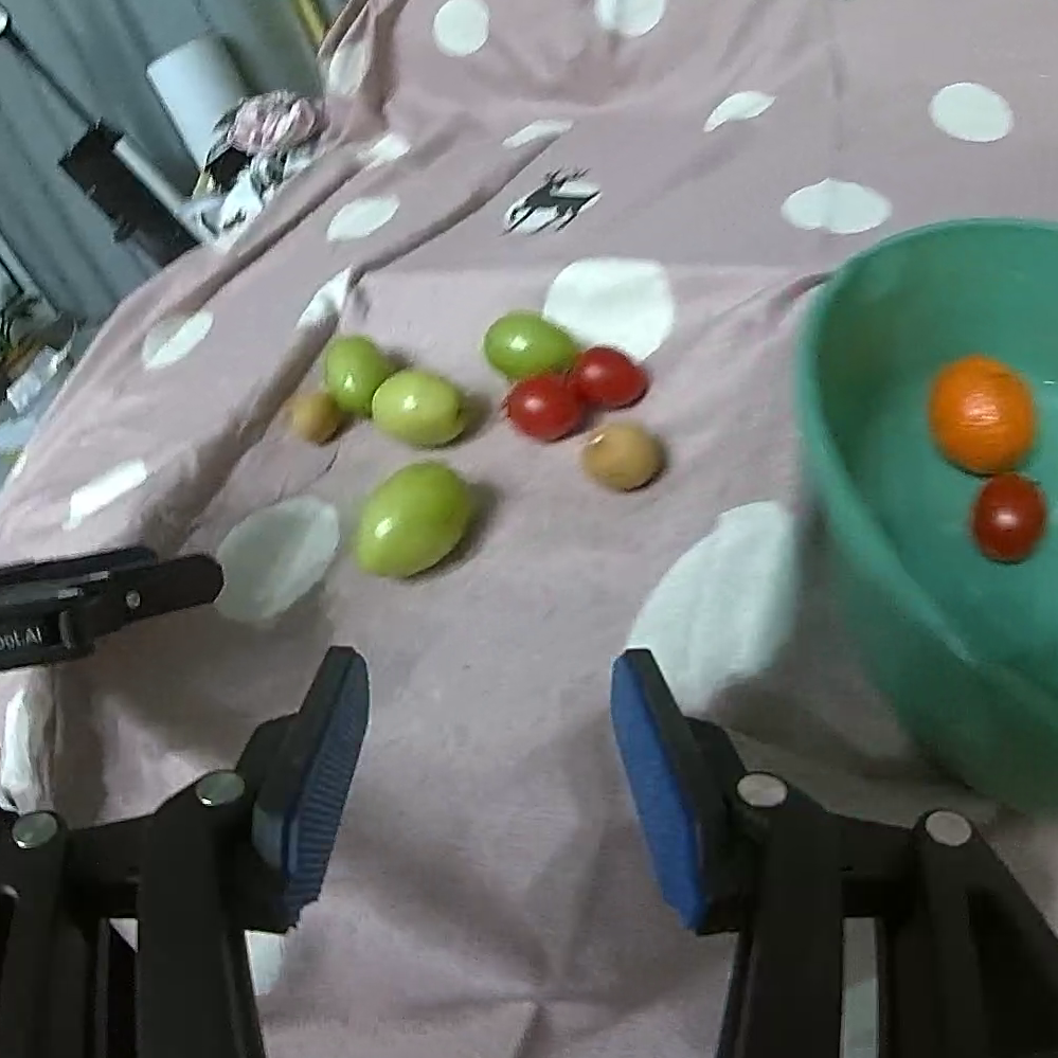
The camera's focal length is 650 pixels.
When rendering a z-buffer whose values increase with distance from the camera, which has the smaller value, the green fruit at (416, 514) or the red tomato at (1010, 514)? the red tomato
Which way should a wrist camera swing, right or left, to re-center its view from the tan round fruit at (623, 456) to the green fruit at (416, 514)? left
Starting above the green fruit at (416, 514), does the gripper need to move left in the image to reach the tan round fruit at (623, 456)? no
